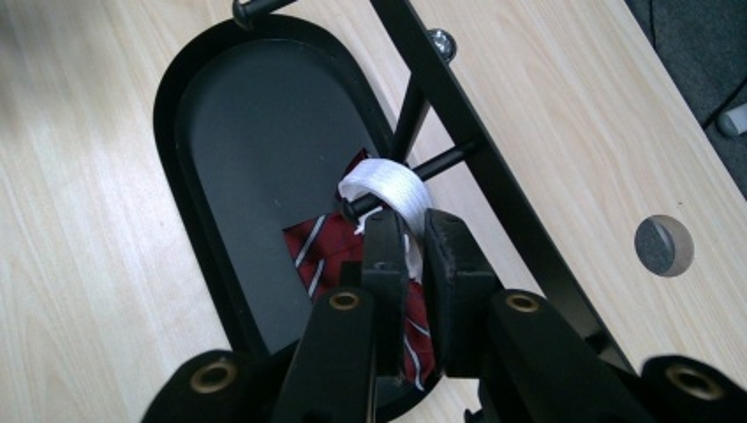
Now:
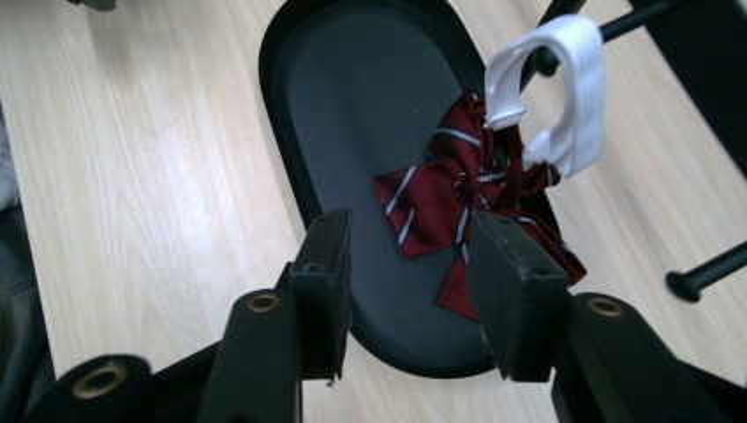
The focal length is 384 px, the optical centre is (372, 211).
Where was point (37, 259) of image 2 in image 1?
out of view
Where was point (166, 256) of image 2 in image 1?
[70, 324]
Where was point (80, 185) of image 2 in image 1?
out of view
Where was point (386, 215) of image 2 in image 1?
[296, 268]
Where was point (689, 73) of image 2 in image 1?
[496, 208]
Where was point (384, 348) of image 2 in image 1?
hidden
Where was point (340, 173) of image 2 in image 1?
[249, 226]
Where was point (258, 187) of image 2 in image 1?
[165, 245]
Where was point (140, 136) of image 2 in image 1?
[32, 197]
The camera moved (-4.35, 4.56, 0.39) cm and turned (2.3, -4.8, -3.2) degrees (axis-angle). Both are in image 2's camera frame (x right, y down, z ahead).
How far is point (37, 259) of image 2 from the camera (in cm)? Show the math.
Match in image 1: out of view, so can't triangulate
Estimated depth ≈ 27.6 cm
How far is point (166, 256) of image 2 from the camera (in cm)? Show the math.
Match in image 1: (70, 324)
Lens distortion: small
With the camera's turn undone = (70, 324) rotated by (-2.3, 4.8, 3.2) degrees = (110, 318)
Disparity in y = 318 - 256 = 62 px
Pixels from centre = 318 - 211 = 107 px
Depth = (focal length × move down - pixels from centre × move ahead) / disparity = (384 × 4.56 - 107 × 0.39) / 62 = (1751.04 - 41.73) / 62 = 1709.31 / 62 = 27.6 cm
